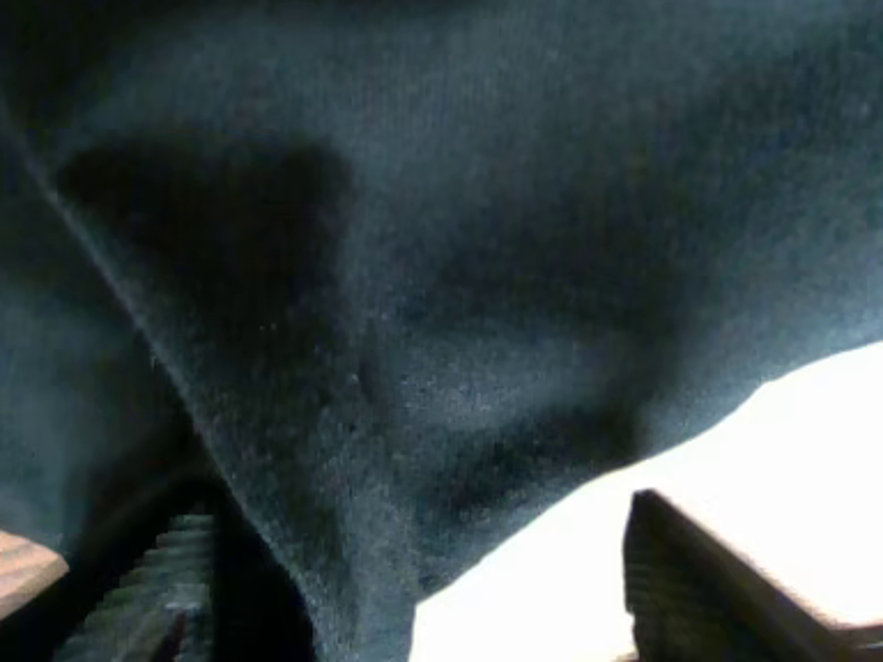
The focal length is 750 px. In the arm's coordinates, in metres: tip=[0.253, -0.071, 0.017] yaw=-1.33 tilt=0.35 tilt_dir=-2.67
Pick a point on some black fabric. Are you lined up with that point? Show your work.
Black fabric: at (325, 168)
Where the gripper would land: (408, 355)
Offset right in the picture ≈ -0.008 m
Offset up in the picture ≈ 0.039 m
Picture right, in the arm's axes = (cos(yaw), sin(yaw)) = (cos(-1.33), sin(-1.33)) = (0.238, -0.971)
Picture up, in the arm's axes = (-sin(yaw), cos(yaw)) = (0.971, 0.238)
Move = offset right × picture right + offset up × picture up = -0.008 × (0.238, -0.971) + 0.039 × (0.971, 0.238) = (0.036, 0.017) m
Goal = tip + move = (0.253, -0.071) + (0.036, 0.017) = (0.289, -0.054) m
Distance to move = √(0.036² + 0.017²) = 0.040 m
Lined up (within 0.02 m)? 0.040 ≥ 0.02, so no
